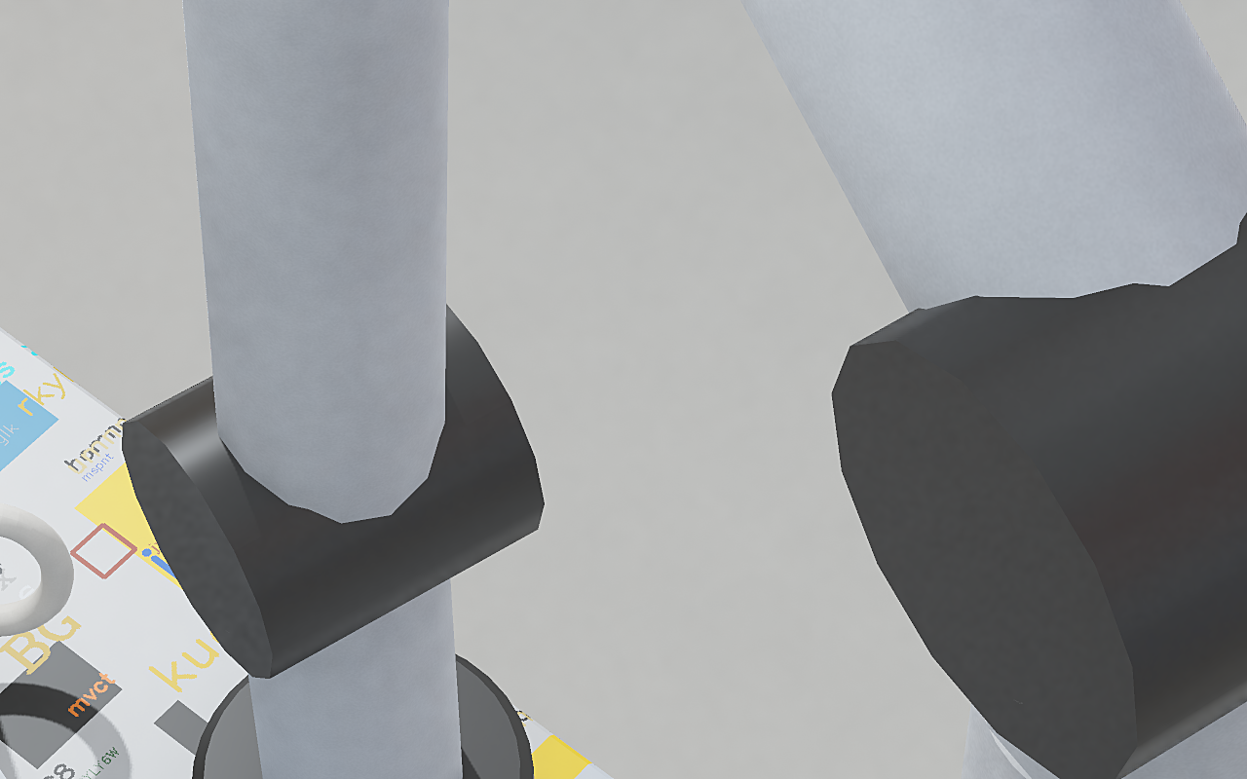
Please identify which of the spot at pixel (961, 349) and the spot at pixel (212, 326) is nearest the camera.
the spot at pixel (961, 349)
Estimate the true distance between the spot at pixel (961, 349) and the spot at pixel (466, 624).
approximately 161 centimetres
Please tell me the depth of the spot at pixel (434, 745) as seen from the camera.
approximately 118 centimetres
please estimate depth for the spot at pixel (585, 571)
approximately 224 centimetres
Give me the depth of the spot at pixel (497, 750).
approximately 123 centimetres
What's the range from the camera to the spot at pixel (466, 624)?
approximately 222 centimetres
